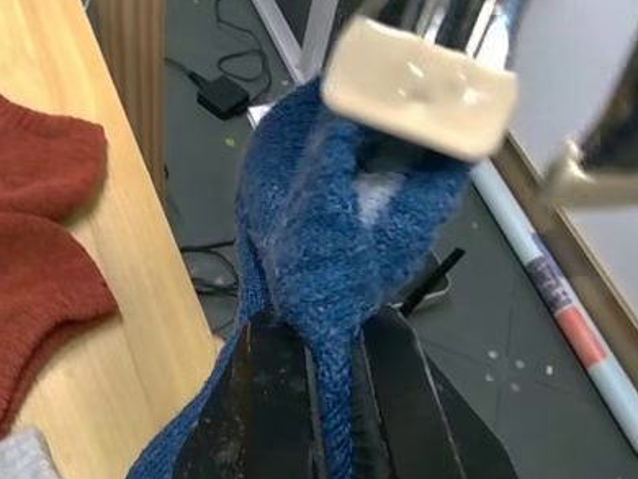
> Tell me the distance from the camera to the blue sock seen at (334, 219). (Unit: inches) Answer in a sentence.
That's 3.2 in.
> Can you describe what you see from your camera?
A blue knitted sock is held in the black gripper jaws beside a light wooden table with rust-red fabric items on it, while cables and a long pole lie on the grey floor below.
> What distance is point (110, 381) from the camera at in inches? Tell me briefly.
Depth: 9.7 in.
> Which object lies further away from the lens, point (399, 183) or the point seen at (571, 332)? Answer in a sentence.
I'd go with the point seen at (571, 332).
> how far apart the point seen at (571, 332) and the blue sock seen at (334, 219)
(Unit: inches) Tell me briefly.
Approximately 42.3 in.
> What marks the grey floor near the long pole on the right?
Small pale spots
